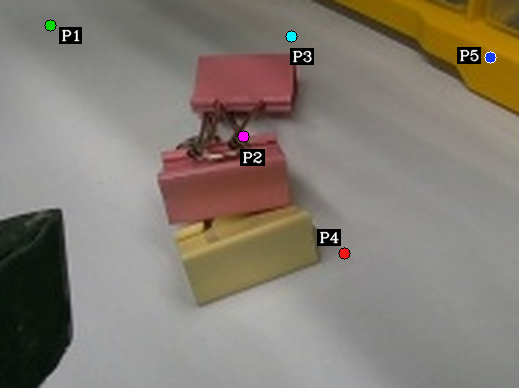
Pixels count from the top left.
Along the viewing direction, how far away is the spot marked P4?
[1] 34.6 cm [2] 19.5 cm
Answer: [2] 19.5 cm
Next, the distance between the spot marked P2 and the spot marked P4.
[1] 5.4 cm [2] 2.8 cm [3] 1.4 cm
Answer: [1] 5.4 cm
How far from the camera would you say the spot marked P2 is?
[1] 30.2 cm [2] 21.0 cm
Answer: [2] 21.0 cm
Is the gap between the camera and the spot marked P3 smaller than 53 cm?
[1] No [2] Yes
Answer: [2] Yes
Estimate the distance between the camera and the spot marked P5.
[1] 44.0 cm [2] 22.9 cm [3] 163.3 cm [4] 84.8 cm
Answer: [2] 22.9 cm
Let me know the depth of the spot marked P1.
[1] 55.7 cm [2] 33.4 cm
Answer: [2] 33.4 cm
